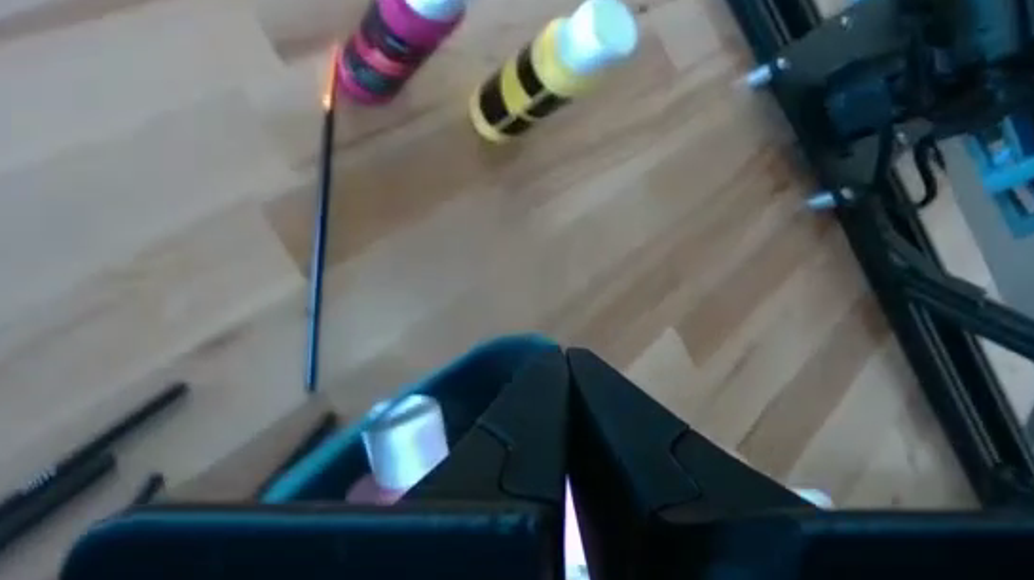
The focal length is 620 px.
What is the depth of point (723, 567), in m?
0.044
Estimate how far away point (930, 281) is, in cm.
46.2
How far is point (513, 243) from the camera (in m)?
0.328
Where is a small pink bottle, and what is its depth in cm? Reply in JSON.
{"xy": [414, 12], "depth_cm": 23.1}
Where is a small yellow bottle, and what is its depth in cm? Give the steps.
Position in the image: (583, 42)
Endpoints: (531, 42), (573, 95)
Size in pixels = sqrt((573 - 531)^2 + (95 - 42)^2) = 68 px
Actual size ≈ 3.0 cm
Distance = focal length * actual size / size in pixels = 620 * 3.0 / 68 = 27.4 cm
